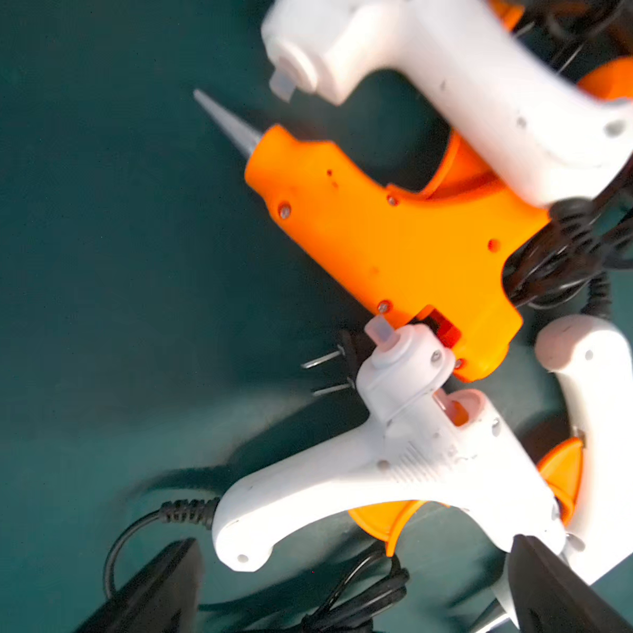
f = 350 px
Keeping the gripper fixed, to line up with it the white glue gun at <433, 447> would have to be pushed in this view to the left.
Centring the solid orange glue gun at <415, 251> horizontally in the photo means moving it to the left.
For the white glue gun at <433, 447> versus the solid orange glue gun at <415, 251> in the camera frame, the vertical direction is down.
